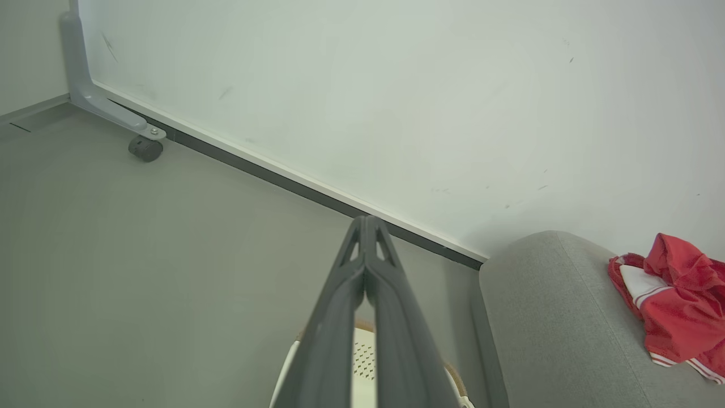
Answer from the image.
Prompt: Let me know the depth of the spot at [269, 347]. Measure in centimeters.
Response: approximately 48.4 cm

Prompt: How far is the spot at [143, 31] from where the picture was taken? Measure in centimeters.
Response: approximately 52.1 cm

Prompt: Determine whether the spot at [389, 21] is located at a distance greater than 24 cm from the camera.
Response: yes

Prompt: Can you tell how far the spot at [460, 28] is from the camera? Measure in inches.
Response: approximately 19.4 in

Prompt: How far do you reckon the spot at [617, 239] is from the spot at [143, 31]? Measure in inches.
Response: approximately 51.2 in

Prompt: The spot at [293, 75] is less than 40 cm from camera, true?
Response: no

